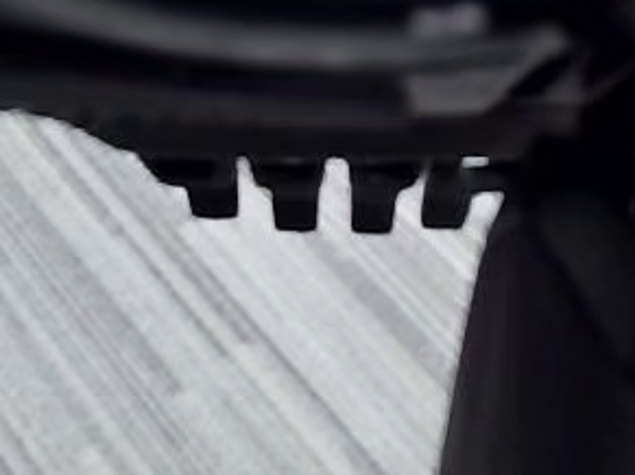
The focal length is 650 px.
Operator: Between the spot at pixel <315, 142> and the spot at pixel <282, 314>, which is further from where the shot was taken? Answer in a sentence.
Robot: The spot at pixel <282, 314> sits farther back.
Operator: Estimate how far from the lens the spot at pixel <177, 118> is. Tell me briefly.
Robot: Roughly 7 cm.
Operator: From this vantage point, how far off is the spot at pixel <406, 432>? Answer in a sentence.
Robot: Its depth is about 60 cm.
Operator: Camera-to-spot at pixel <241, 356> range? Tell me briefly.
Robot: Depth: 60 cm.
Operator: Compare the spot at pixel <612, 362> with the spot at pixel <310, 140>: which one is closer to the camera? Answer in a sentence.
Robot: It's the spot at pixel <612, 362>.
